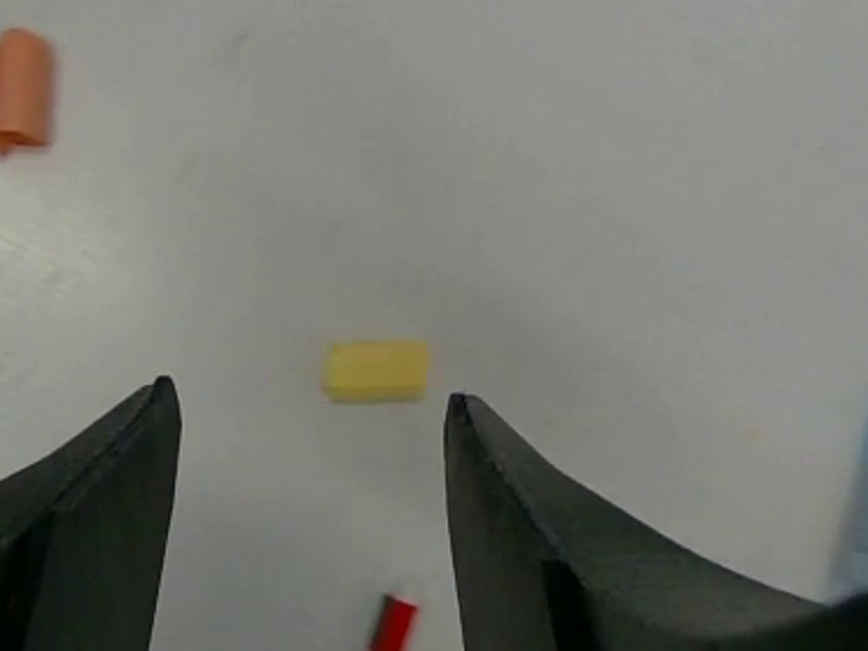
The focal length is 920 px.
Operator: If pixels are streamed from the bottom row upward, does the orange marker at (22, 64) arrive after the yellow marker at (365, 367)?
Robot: yes
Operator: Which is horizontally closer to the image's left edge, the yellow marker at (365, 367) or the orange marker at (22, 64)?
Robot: the orange marker
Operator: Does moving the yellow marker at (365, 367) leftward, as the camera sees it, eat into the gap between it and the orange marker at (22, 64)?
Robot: yes
